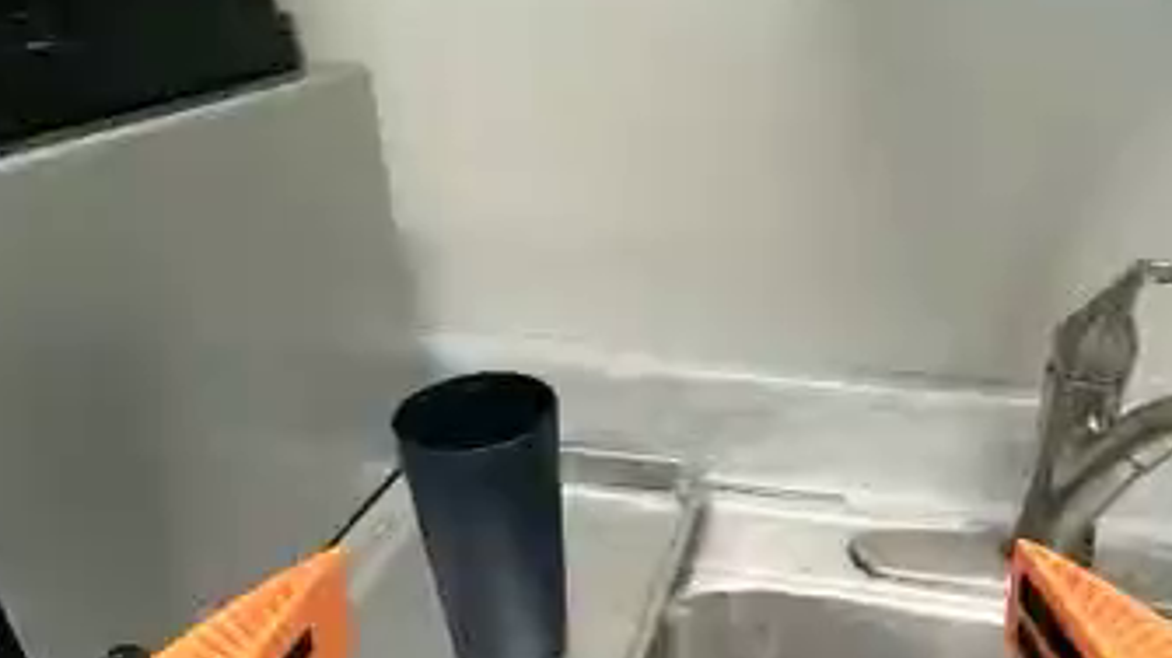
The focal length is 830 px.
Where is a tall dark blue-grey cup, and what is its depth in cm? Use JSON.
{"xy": [481, 456], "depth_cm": 41.1}
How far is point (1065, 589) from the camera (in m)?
0.16
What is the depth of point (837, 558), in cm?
59.2
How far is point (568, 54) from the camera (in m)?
0.58
